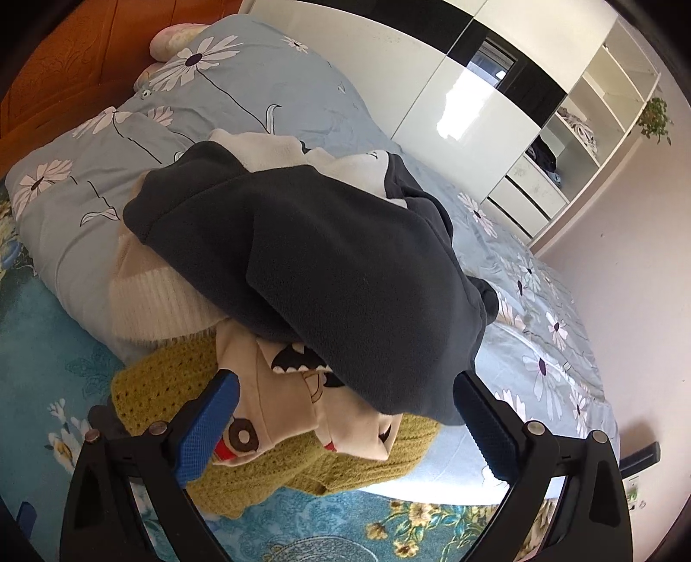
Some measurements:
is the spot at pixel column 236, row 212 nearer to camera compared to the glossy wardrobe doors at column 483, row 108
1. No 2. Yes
2
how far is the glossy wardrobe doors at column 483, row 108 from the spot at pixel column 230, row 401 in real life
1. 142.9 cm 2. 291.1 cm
1
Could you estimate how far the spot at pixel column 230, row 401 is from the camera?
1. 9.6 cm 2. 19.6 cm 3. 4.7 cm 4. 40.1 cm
1
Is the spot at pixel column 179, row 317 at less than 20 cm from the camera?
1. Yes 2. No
1
